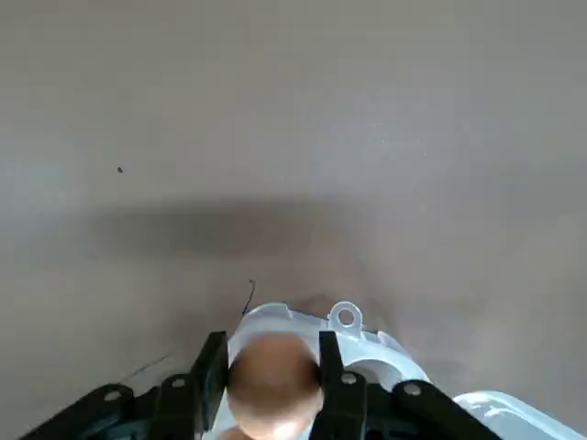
Q: Camera distance of the spot at pixel 551,215 in inches?
A: 7.4 inches
Q: Locate a brown egg and estimate the distance from the camera (inches).
A: 273,386, 5.4 inches
Q: The spot at pixel 237,280 vs the spot at pixel 306,350: is the first one nearer the camera?
A: no
